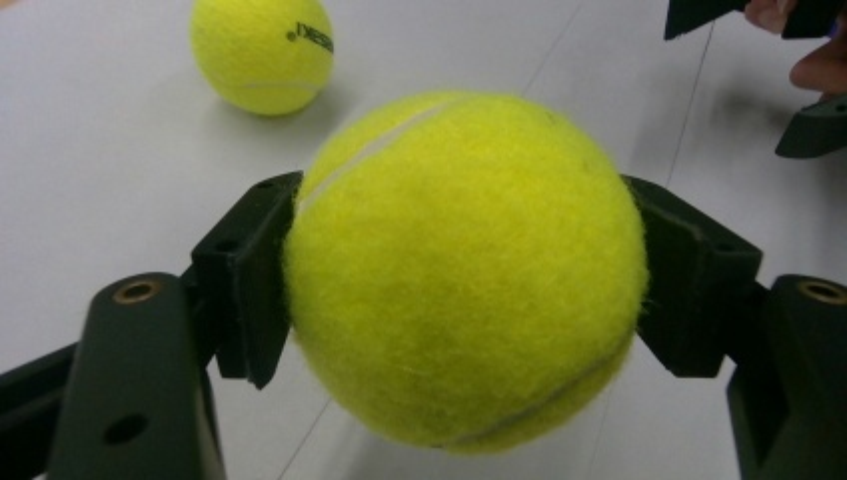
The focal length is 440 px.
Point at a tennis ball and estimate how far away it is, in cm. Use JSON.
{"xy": [466, 263], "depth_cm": 7.1}
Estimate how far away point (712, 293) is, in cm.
7.9
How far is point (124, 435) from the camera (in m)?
0.05
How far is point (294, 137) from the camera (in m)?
0.23
